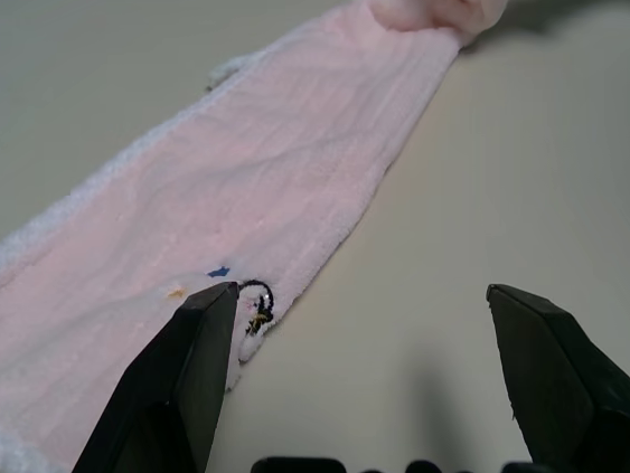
### Of the surface at (584, 94) and the small dark motif seen at (260, 304), which is a longer way from the camera? Reply in plain English.
Farther: the surface at (584, 94)

### Along the viewing direction, how far away is the surface at (376, 102)? Reply in plain English.
It's about 26.7 cm away.

### camera to the surface at (253, 26) distance pls
Reply in plain English.
Maybe 34.5 cm.

### How far from the camera would you say the surface at (47, 67) is? Reply in plain English.
It's 30.8 cm away.

### Between the surface at (184, 196) and the surface at (308, 429), which is at greater depth? Reply in plain English.
The surface at (184, 196) is the farther one.

